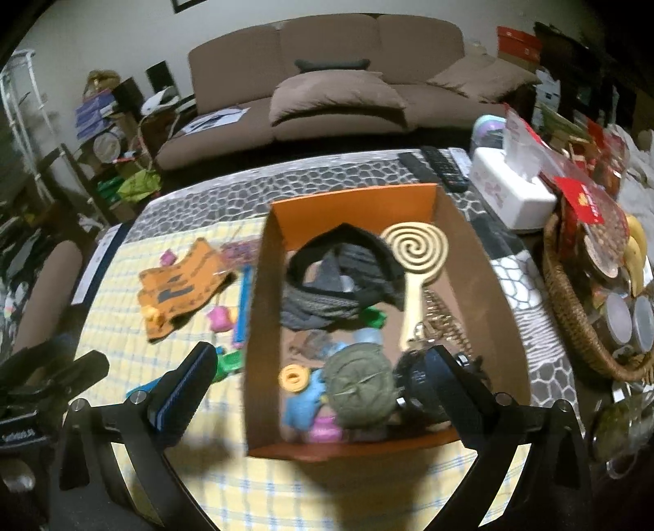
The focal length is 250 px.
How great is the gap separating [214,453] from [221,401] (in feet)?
0.226

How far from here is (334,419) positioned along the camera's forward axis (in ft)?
0.676

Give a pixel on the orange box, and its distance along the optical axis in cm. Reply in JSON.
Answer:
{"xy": [261, 326], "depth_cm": 25.1}

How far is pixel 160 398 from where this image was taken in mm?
62

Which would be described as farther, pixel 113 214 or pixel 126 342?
pixel 113 214

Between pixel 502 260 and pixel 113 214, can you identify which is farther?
pixel 113 214

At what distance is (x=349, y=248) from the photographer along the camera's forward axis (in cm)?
31.0

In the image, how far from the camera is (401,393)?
193 millimetres

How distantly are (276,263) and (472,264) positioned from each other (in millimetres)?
248

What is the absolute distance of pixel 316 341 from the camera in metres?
0.262

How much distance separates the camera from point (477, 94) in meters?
0.821

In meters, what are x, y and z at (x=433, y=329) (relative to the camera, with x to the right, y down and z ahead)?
(0.134, 0.067, 0.272)

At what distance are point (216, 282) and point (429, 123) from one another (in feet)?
3.399

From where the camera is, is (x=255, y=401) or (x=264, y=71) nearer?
(x=255, y=401)

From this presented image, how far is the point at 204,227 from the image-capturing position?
1.540 feet

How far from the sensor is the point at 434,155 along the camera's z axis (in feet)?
1.653

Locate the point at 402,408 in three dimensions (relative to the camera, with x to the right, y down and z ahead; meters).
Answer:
(0.072, 0.119, 0.189)

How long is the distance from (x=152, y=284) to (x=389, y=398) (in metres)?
0.374
